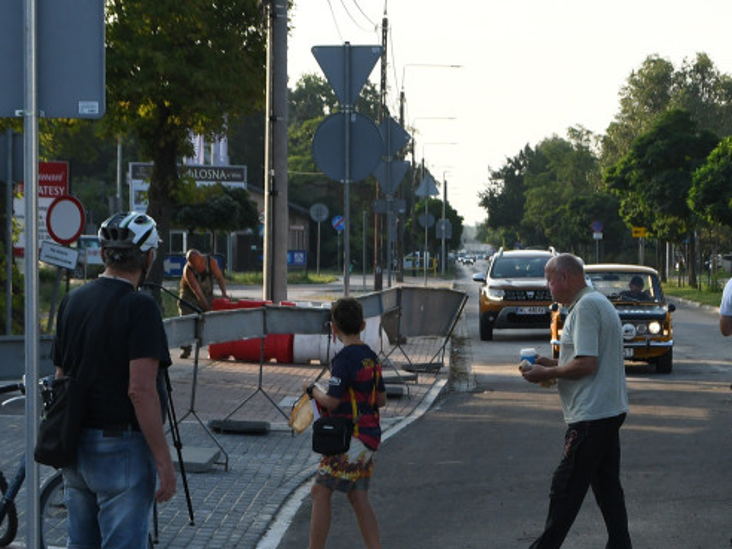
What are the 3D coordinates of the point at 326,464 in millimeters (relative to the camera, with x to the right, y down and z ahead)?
(-208, 1005, 8470)

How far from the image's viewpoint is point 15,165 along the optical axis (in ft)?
57.0

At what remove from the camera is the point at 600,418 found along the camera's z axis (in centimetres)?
813

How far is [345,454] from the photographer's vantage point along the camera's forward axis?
27.5ft

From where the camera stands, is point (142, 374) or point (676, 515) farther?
point (676, 515)

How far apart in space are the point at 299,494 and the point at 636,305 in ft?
38.6

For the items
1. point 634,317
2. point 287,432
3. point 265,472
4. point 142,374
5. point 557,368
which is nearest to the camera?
point 142,374

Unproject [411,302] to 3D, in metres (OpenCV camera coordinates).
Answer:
(0.61, 0.38, 21.41)

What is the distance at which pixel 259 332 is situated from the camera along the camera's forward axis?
15129mm

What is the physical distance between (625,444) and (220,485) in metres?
3.96

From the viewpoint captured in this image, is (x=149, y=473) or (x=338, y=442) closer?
(x=149, y=473)

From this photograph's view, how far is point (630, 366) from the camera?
23.2 m

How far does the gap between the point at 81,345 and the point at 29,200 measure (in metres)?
1.28

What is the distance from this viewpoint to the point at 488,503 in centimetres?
1085

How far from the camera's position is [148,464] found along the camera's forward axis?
596 centimetres

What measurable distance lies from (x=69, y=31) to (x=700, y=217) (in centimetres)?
5943

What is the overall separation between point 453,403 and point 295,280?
55941 mm

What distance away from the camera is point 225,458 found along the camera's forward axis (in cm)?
1241

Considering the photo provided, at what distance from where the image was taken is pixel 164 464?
19.2 feet

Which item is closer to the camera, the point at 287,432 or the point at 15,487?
the point at 15,487

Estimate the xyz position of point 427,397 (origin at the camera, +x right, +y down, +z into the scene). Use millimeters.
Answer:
(713, 1432, 18577)

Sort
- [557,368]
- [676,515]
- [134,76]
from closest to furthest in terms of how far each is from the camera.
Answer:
[557,368] < [676,515] < [134,76]

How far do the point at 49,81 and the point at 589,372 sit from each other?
2980 mm
